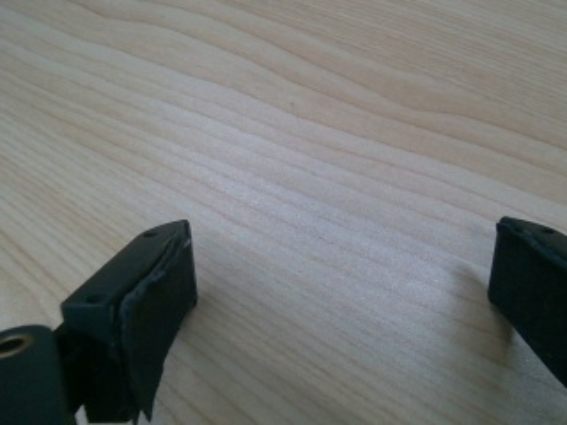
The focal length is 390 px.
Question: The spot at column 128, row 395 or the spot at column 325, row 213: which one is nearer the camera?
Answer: The spot at column 128, row 395

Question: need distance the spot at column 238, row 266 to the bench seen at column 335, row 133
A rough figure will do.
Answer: 5 cm

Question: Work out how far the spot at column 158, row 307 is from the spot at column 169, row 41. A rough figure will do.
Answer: 12 cm

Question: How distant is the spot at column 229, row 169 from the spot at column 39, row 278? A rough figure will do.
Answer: 6 cm

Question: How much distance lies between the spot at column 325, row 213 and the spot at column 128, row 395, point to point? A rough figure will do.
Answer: 7 cm

